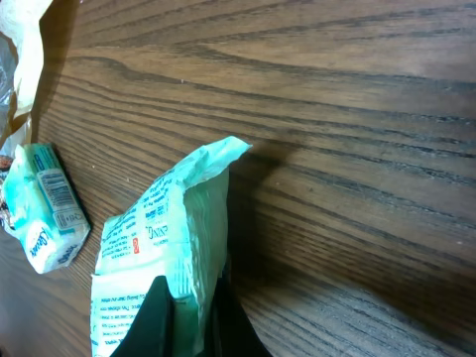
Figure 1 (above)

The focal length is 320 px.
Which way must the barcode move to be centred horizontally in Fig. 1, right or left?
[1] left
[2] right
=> [2] right
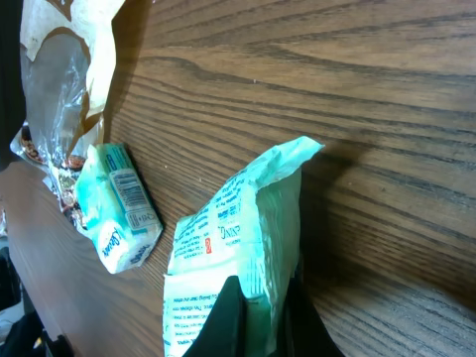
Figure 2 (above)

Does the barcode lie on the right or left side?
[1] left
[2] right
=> [1] left
